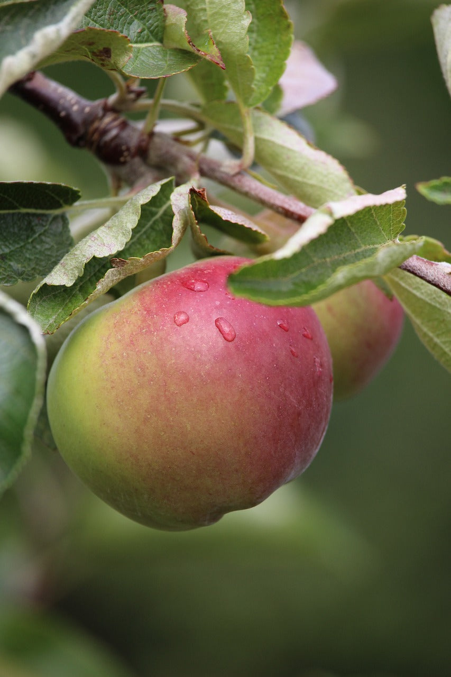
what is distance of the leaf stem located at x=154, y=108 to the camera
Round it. 0.31 m.
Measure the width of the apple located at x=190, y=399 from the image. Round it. 0.07 m.
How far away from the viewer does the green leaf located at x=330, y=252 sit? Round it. 0.24 m.
